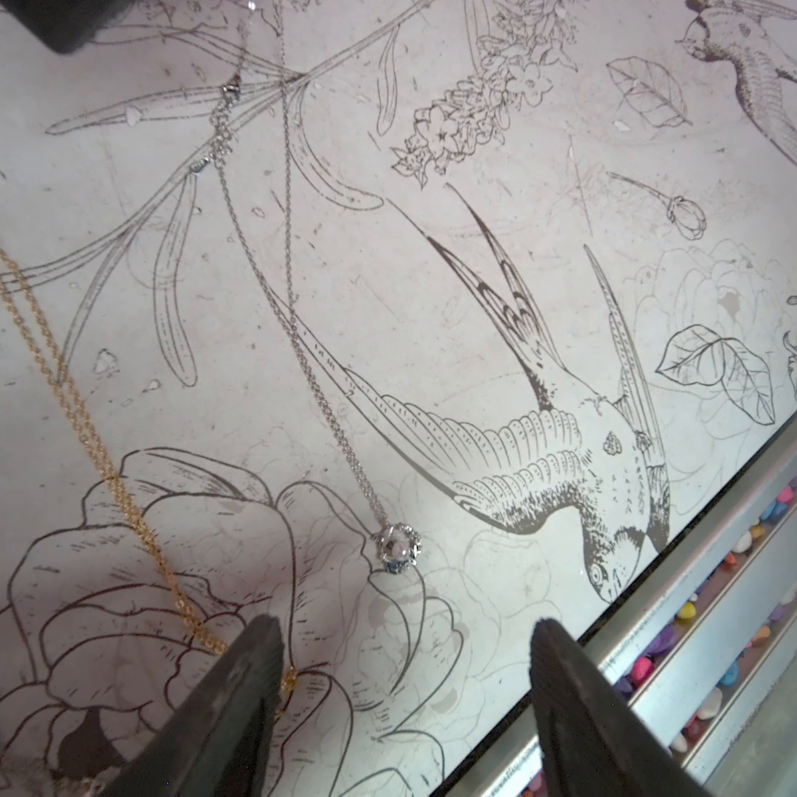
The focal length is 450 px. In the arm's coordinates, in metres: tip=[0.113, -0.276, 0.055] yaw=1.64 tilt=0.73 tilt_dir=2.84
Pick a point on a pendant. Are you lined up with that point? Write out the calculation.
Pendant: pixel (397, 540)
Going straight down, the gripper lands at: (363, 592)
Error right in the picture ≈ 0.011 m
Error up in the picture ≈ 0.015 m
Picture right, in the arm's axes = (cos(yaw), sin(yaw)) = (cos(1.64), sin(1.64)) = (-0.069, 0.998)
Picture up, in the arm's axes = (-sin(yaw), cos(yaw)) = (-0.998, -0.069)
Move = error right * picture right + error up * picture up = 0.011 * (-0.069, 0.998) + 0.015 * (-0.998, -0.069) = (-0.016, 0.010) m
New position = tip + move = (0.113, -0.276) + (-0.016, 0.010) = (0.097, -0.266) m
Length of the move = sqrt((-0.016)^2 + 0.010^2) = 0.019 m
Lined up (within 0.02 m)? 0.019 < 0.02, so yes
